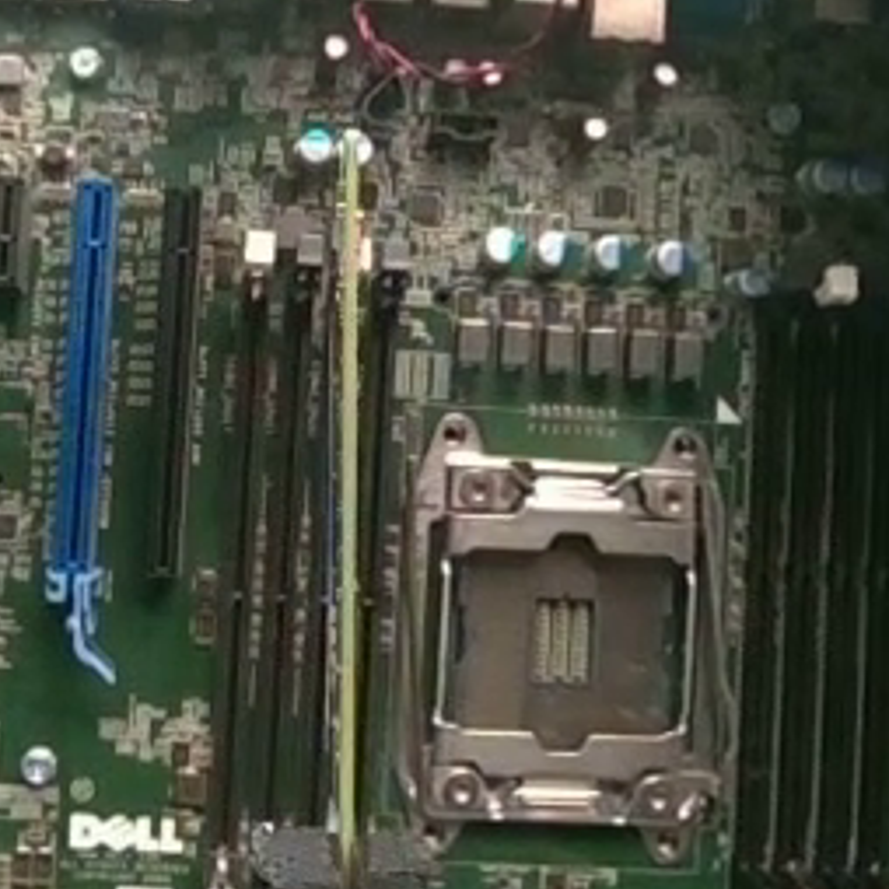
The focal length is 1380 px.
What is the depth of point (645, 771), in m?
0.324
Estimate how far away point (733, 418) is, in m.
0.334
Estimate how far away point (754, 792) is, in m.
0.326
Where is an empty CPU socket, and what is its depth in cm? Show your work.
Pixel: (565, 635)
Endpoints: (553, 821), (575, 464)
Size in pixels = √((575 − 553)² + (821 − 464)²) = 358 px
Actual size ≈ 8.4 cm
Distance = focal length × actual size ÷ size in pixels = 1380 × 8.4 ÷ 358 = 32.4 cm
